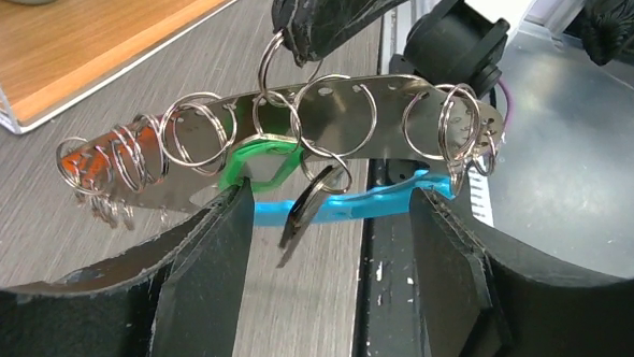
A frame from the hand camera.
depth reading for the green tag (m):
0.131
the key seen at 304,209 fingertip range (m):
0.021
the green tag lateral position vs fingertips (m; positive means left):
0.024
